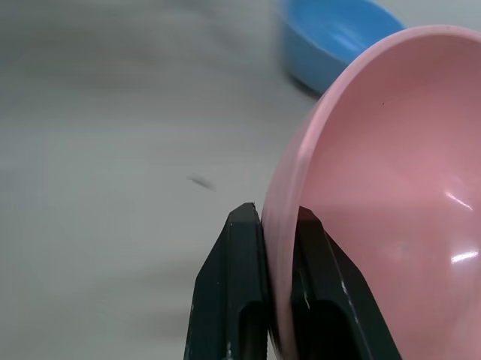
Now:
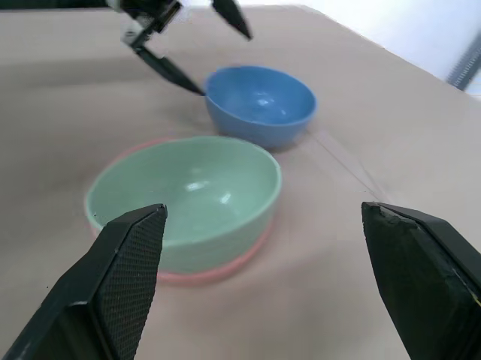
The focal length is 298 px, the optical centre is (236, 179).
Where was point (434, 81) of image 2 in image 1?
out of view
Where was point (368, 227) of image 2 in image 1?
on the gripper
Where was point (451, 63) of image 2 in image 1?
out of view
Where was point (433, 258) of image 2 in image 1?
on the gripper
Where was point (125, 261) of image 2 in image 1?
on the gripper
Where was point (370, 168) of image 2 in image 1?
hidden
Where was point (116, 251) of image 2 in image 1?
on the gripper
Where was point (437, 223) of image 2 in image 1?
on the gripper
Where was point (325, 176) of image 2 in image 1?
hidden
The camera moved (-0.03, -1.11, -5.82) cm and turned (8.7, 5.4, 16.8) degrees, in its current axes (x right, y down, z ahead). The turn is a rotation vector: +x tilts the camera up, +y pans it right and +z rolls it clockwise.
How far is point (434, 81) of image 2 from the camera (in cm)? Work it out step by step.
Match in image 1: out of view, so can't triangulate
Depth ≈ 63.2 cm
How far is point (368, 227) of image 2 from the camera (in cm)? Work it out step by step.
Match in image 1: it moves with the camera, so can't triangulate
Depth ≈ 9.5 cm
